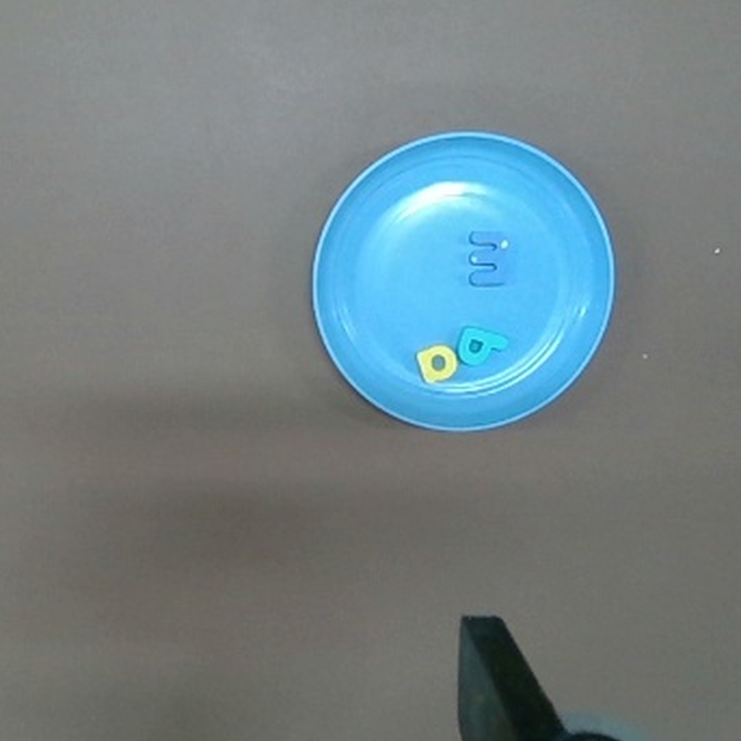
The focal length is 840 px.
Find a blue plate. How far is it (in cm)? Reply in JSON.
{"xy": [465, 232], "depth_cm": 56.2}
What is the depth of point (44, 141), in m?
0.569
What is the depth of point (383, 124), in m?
0.561
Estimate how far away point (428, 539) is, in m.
0.596
